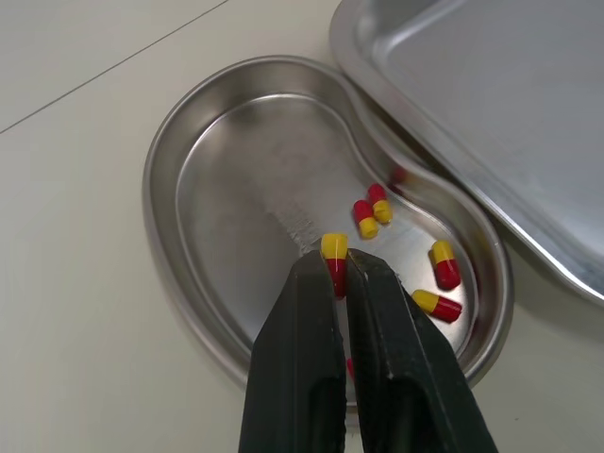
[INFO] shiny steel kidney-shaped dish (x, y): [159, 175]
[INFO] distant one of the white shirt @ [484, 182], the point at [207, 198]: no white shirt in this image
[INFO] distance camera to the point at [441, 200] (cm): 15
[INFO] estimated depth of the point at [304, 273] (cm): 8
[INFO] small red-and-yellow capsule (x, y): [333, 246]
